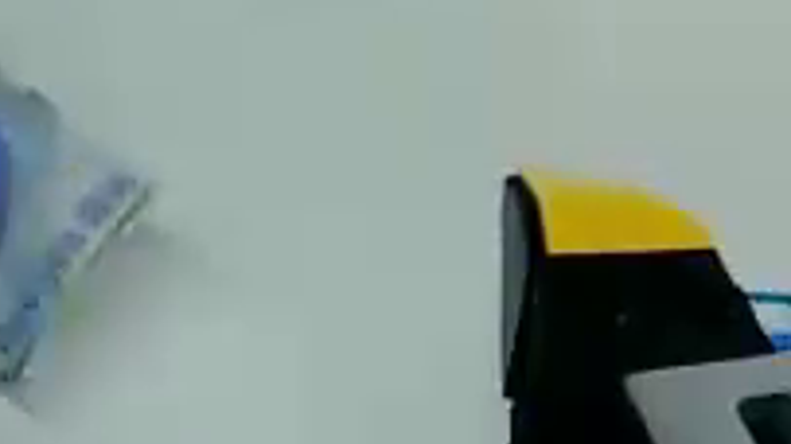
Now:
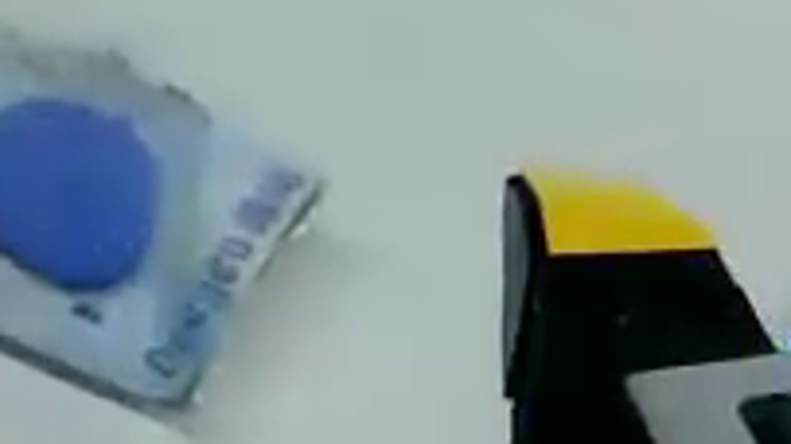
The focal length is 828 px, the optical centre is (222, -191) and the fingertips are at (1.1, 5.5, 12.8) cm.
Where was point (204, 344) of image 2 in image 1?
[35, 325]
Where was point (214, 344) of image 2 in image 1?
[42, 325]
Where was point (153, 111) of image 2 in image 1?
[17, 113]
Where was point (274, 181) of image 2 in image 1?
[111, 180]
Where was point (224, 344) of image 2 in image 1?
[50, 326]
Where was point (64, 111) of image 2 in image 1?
out of view
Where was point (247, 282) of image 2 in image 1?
[77, 271]
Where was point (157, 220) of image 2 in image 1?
[10, 214]
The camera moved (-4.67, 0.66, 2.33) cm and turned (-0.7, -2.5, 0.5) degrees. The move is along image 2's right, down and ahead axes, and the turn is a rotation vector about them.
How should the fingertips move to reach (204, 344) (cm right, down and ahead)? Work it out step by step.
Match in image 1: (35, 325)
Lens distortion: too large to triangulate
Depth ≈ 22.7 cm
Right of the camera ≈ -0.6 cm
Down from the camera ≈ 17.4 cm
Offset = (right, down, depth) − fingertips = (-0.6, 17.4, 22.7) − (1.1, 5.5, 12.8) = (-1.7, 11.9, 9.9) cm
Would closing now pinch that exact spot? no
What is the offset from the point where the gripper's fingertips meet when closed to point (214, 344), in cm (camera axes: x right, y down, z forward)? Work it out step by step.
Match in image 1: (42, 325)
Lens distortion: too large to triangulate
Depth ≈ 22.5 cm
Right of the camera ≈ -0.3 cm
Down from the camera ≈ 17.2 cm
Offset = (right, down, depth) − fingertips = (-0.3, 17.2, 22.5) − (1.1, 5.5, 12.8) = (-1.4, 11.7, 9.7) cm
Would closing now pinch that exact spot? no
